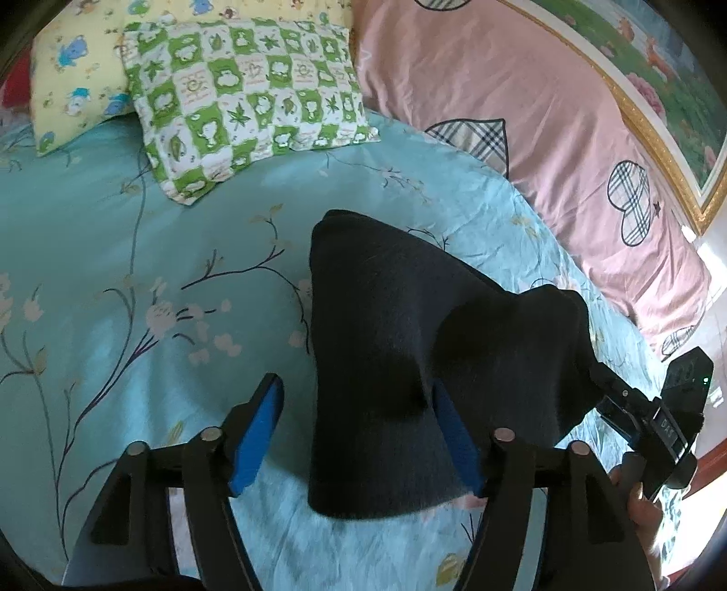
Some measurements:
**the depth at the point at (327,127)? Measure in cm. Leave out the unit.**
31.5

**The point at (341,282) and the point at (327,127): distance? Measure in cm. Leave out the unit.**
29.0

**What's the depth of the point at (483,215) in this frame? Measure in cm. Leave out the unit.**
38.9

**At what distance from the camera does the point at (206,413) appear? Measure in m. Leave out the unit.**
0.124

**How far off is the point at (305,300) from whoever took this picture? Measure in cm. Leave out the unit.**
19.2

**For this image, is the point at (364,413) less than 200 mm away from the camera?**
Yes

